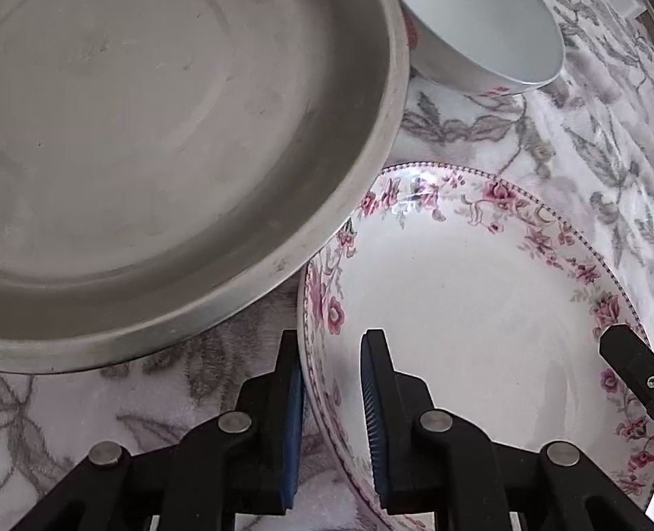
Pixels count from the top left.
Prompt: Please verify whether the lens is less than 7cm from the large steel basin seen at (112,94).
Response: Nope

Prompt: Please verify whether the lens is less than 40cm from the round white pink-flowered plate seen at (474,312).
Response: Yep

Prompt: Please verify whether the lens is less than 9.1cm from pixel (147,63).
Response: Nope

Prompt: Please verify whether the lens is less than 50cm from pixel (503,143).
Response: Yep

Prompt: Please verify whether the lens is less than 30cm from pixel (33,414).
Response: Yep

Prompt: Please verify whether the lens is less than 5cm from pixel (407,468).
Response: Nope

